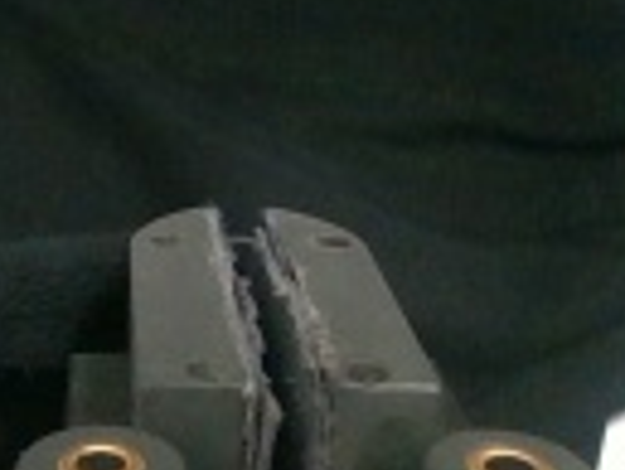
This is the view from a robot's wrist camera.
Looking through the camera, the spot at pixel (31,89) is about 24.9 cm away.
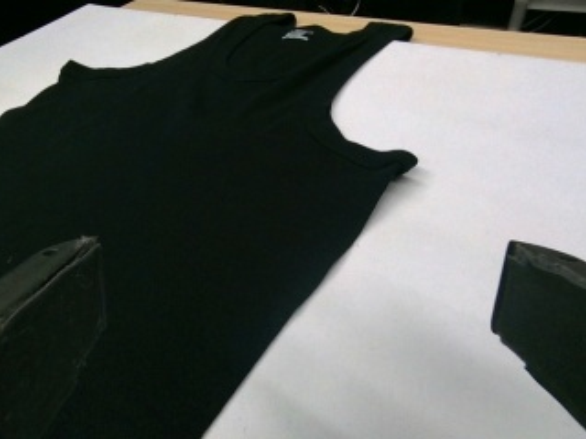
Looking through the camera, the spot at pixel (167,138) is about 30.8 cm away.
